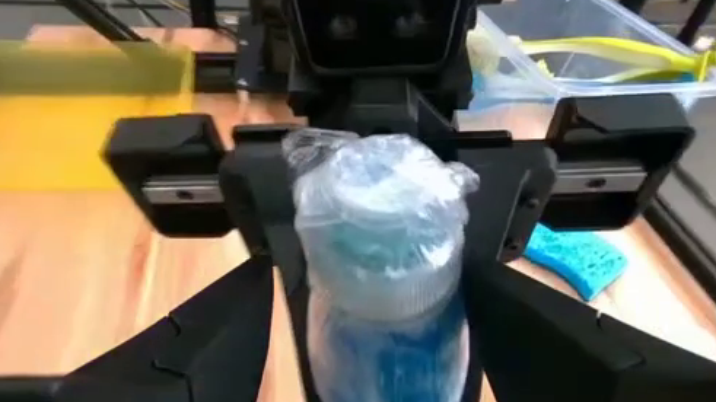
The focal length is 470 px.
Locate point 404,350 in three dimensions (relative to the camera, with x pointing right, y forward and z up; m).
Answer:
(0.010, 0.099, -0.031)

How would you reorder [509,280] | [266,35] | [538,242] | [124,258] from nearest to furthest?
[509,280]
[124,258]
[538,242]
[266,35]

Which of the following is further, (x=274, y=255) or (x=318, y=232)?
(x=274, y=255)

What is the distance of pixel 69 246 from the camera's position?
0.390 meters

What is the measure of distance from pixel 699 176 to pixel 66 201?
239.0cm

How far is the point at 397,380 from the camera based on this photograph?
101 mm

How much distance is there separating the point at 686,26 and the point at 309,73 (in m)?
3.485

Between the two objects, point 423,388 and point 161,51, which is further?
point 161,51

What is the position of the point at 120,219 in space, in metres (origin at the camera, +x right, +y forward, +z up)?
(-0.219, 0.420, -0.017)

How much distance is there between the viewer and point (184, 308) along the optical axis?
76mm

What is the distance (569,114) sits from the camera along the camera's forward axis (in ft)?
0.460

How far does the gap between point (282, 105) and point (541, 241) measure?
337mm

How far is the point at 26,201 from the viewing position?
16.53 inches

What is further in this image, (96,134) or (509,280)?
(96,134)

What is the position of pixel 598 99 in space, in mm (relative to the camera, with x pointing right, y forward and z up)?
(69, 139, 29)

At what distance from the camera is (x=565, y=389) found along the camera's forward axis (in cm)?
7.0

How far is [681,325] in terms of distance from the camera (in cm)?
41.3

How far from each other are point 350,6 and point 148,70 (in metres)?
0.499

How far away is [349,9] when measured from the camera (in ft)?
0.431

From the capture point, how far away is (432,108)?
0.157m

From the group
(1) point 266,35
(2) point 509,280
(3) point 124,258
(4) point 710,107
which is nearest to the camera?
(2) point 509,280

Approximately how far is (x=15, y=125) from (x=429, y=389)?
55.8 centimetres

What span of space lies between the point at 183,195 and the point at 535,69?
1.149 ft
